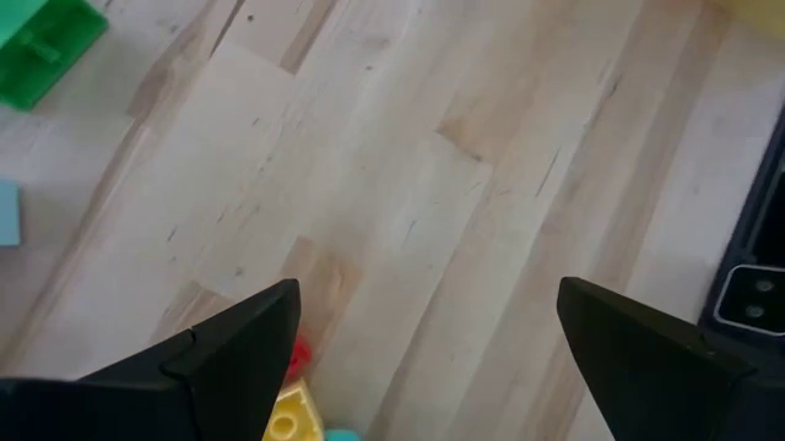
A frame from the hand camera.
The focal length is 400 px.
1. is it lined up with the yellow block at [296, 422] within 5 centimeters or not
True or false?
false
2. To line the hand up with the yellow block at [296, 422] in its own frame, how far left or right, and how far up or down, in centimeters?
left 6.1 centimeters, down 10.9 centimeters
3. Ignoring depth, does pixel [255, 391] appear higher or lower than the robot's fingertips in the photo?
lower
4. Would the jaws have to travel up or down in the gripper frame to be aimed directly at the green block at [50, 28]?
up
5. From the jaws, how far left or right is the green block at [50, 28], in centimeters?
left 17.4 centimeters
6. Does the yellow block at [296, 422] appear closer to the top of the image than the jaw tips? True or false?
false
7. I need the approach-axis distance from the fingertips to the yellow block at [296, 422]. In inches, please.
2.3 inches
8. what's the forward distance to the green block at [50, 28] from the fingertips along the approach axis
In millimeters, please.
109 millimeters
